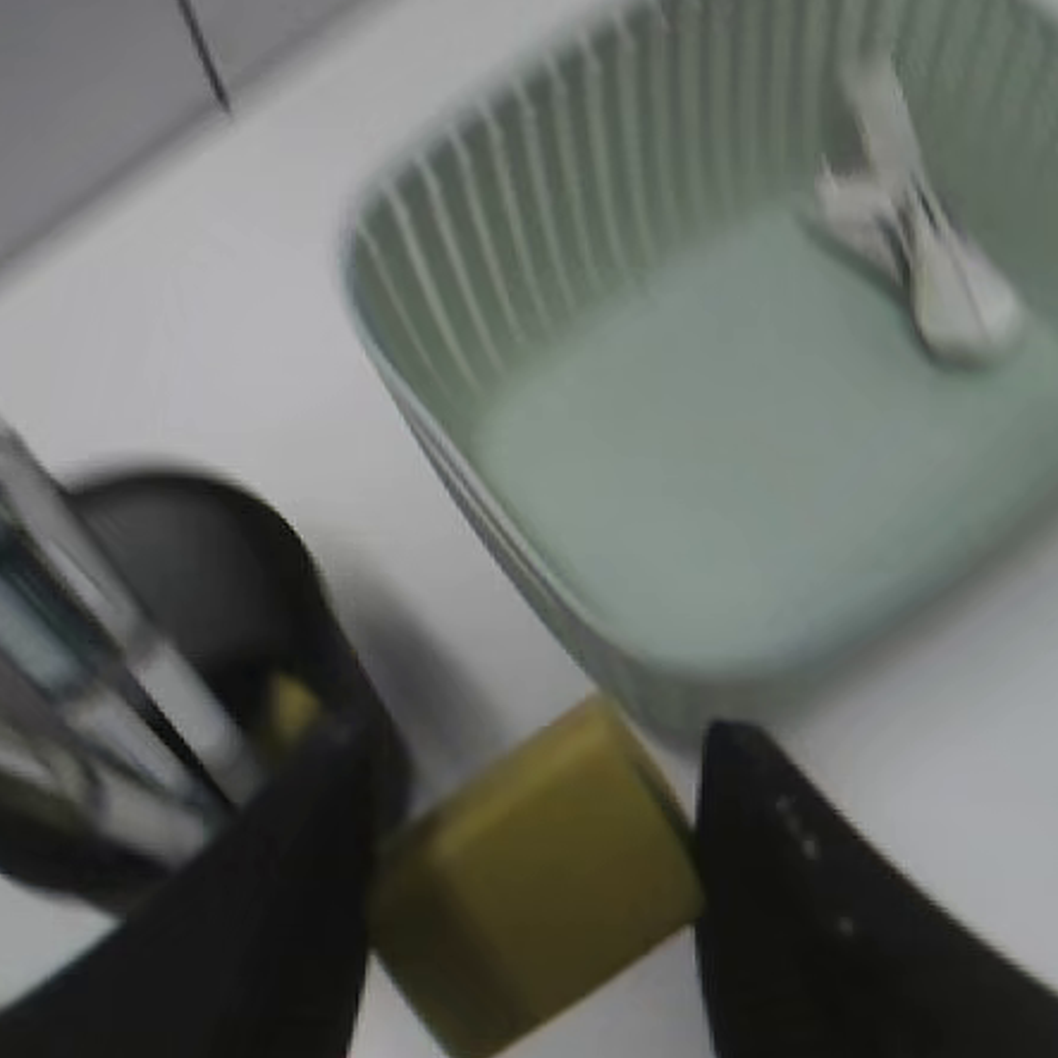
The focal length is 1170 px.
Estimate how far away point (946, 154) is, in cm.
33.2
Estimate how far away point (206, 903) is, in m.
0.08
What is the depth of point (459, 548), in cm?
31.9
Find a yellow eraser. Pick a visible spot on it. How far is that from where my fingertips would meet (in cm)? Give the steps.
Where the fingertips would meet: pixel (536, 838), depth ≈ 12.0 cm
Yellow eraser: pixel (521, 894), depth ≈ 10.8 cm
Ahead = object depth - fingertip depth = 10.8 - 12.0 = -1.2 cm
Right of the fingertips ≈ -0.2 cm
Down from the fingertips ≈ 0.2 cm
Straight-line distance = √(ahead² + right² + down²) = √((-1.2)² + (-0.2)² + 0.2²) = 1.2 cm
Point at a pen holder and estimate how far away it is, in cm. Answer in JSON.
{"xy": [218, 569], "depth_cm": 21.7}
